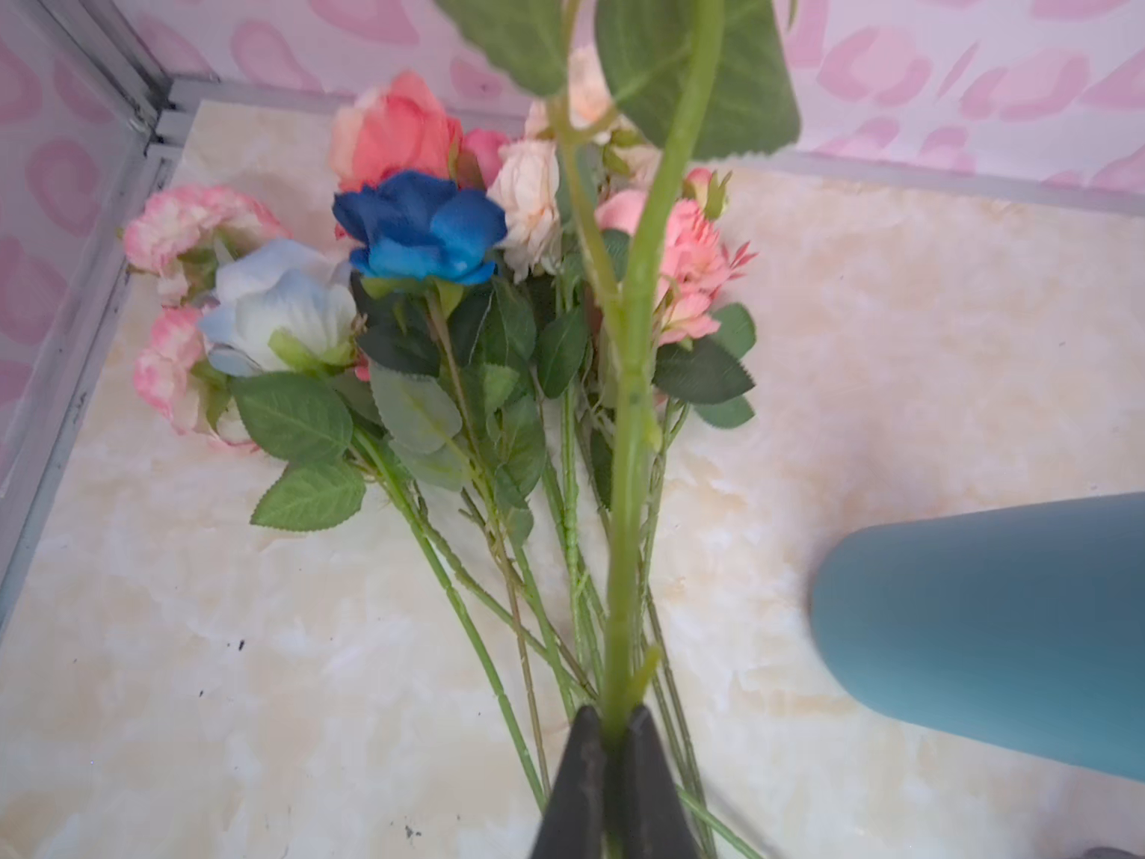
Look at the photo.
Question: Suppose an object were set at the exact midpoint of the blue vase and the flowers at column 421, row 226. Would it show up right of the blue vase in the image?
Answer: No

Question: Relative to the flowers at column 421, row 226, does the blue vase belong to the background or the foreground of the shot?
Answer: The foreground

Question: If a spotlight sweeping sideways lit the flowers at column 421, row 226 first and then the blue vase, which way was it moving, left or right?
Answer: Right

